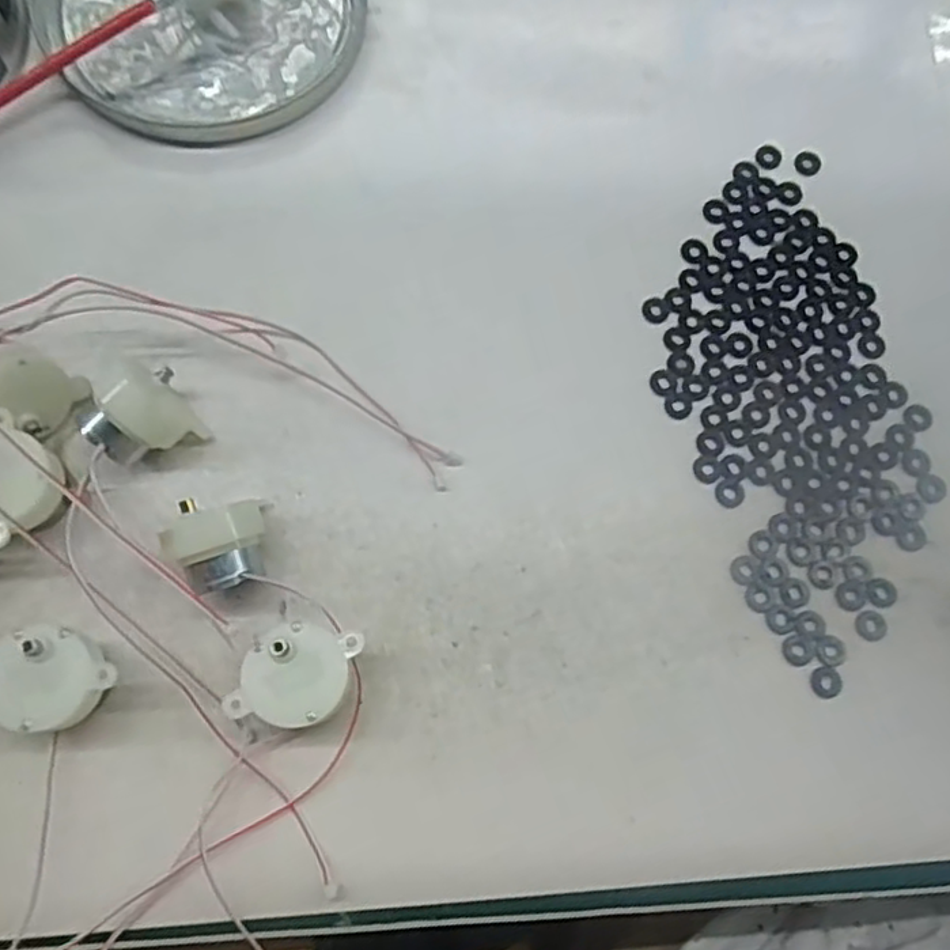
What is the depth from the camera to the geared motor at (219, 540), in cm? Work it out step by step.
Edges: (158, 536), (265, 536)
Physical size across the line of sight ≈ 3.5 cm
Size in pixels = 265 - 158 = 107 px
Focal length ≈ 790 px
Distance = focal length * physical size / size in pixels = 790 * 3.5 / 107 = 25.8 cm
